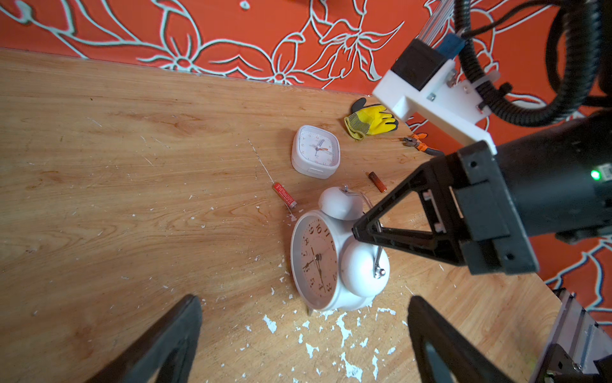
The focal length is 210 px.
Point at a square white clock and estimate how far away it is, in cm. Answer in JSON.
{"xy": [315, 153], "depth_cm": 41.3}
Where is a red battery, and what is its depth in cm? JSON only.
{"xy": [281, 192], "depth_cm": 35.4}
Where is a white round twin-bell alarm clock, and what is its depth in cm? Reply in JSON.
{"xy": [336, 280], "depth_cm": 21.2}
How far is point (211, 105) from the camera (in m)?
0.429
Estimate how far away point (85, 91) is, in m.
0.338
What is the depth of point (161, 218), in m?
0.272
